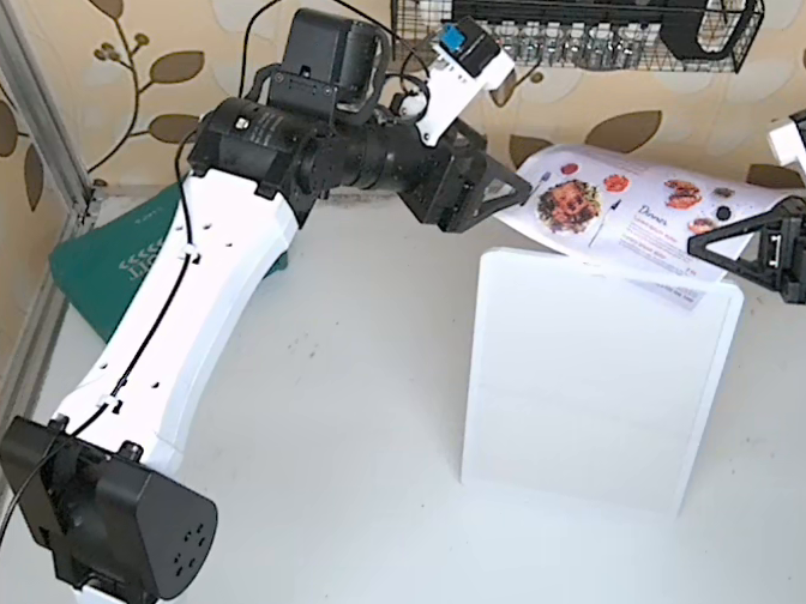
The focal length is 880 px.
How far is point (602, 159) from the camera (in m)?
0.80
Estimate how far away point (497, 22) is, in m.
0.88
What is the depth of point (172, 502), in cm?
49.6
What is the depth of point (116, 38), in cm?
107.8
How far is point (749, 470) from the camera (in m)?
0.98
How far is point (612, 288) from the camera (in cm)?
76.7
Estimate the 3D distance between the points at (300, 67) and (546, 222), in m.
0.27
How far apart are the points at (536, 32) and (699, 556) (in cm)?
55.8
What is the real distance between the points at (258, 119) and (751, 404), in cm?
71.5
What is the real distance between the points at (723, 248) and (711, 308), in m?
0.06
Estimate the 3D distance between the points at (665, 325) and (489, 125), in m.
0.49
